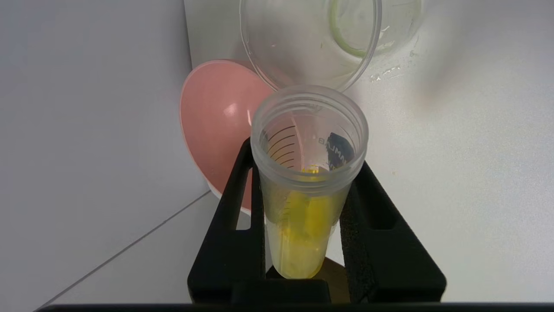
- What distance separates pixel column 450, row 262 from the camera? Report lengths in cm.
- 26.9 centimetres
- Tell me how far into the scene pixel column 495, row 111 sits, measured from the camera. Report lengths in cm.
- 19.9 centimetres
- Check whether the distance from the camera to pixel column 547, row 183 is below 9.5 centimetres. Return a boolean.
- false
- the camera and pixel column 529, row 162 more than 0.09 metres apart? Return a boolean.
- true
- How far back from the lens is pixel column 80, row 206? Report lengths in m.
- 0.292 metres
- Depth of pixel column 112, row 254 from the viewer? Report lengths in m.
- 0.342 metres
